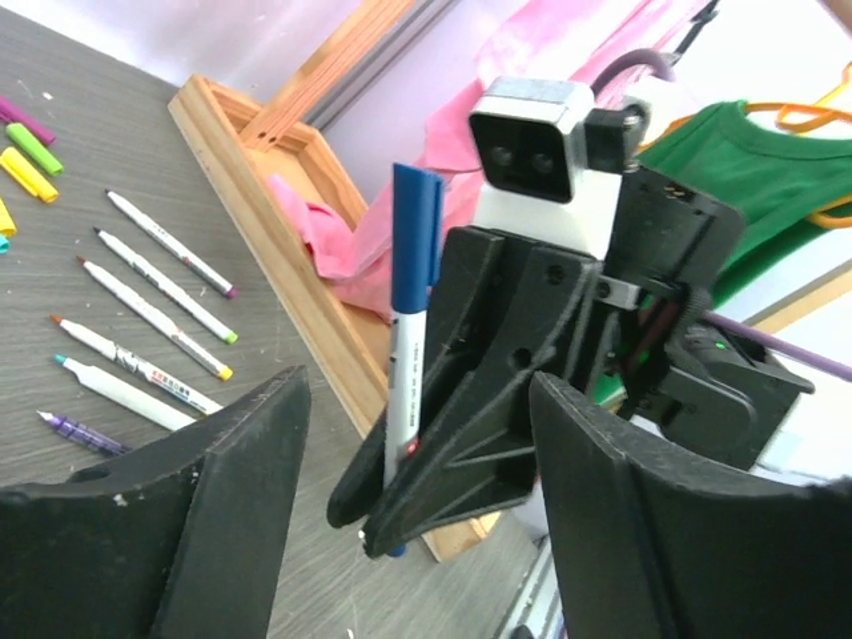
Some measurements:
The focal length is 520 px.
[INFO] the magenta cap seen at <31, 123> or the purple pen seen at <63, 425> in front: purple pen
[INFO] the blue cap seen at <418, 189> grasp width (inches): 0.5
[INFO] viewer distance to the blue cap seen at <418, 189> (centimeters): 13.4
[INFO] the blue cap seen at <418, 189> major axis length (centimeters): 4.0
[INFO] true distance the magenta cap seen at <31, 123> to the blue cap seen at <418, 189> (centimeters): 41.4
